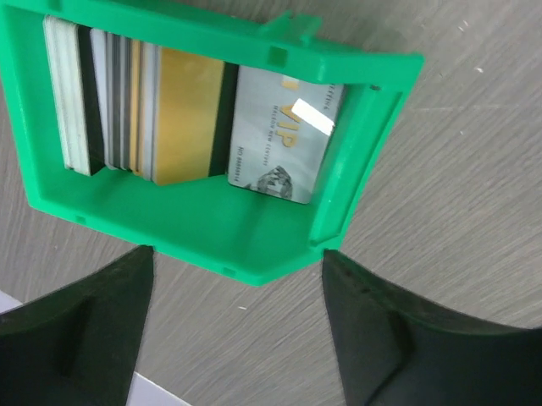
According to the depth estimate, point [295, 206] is 0.23 m from the camera.
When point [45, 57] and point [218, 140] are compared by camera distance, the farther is point [218, 140].
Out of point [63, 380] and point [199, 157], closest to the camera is point [63, 380].
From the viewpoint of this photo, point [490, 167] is 0.21 m away.
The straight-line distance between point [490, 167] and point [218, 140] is 0.15 m.
